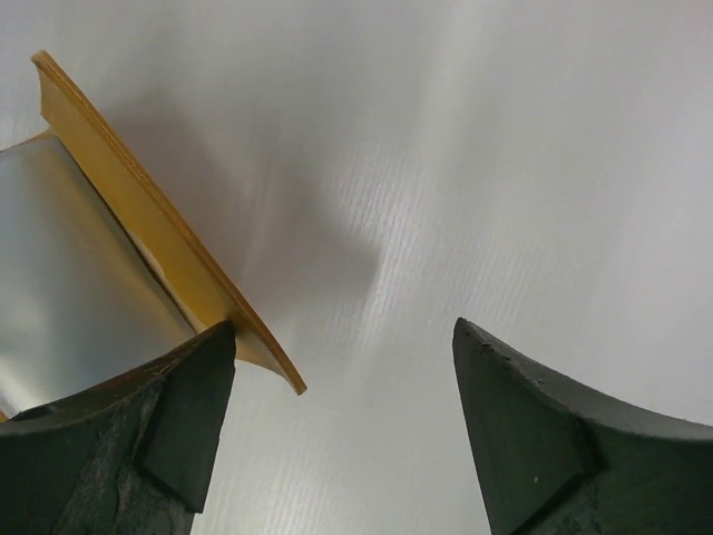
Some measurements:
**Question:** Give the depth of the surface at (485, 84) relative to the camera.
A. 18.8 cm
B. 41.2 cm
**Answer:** A.

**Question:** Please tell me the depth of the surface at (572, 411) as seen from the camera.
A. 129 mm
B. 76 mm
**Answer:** B.

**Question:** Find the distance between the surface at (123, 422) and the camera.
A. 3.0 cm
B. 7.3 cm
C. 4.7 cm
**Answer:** B.

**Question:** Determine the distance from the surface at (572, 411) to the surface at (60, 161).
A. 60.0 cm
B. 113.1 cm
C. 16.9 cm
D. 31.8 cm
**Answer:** C.

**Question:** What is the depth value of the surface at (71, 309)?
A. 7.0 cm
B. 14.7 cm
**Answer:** B.

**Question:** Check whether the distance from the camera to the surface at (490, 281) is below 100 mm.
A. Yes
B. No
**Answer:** B.

